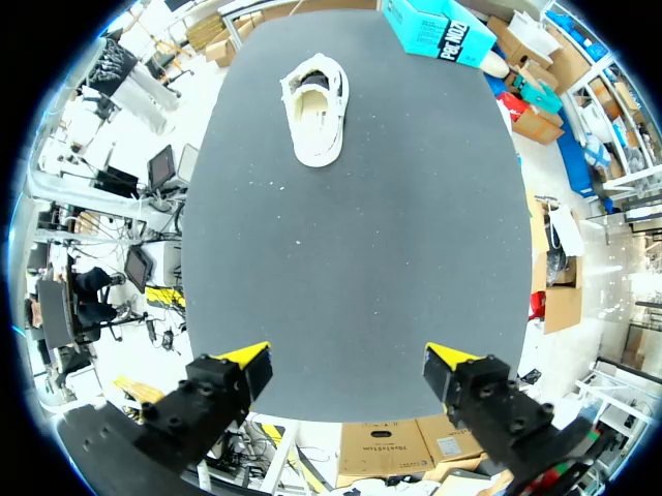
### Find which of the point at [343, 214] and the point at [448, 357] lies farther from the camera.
Depth comparison of the point at [343, 214] and the point at [448, 357]: the farther is the point at [343, 214].

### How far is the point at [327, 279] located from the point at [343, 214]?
Measured point to point, the point at [327, 279] and the point at [343, 214] are 103 millimeters apart.

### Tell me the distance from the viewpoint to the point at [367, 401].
From the lens, the point at [367, 401] is about 328 millimeters away.

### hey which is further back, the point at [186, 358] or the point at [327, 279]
Out of the point at [186, 358] and the point at [327, 279], the one further from the camera is the point at [186, 358].

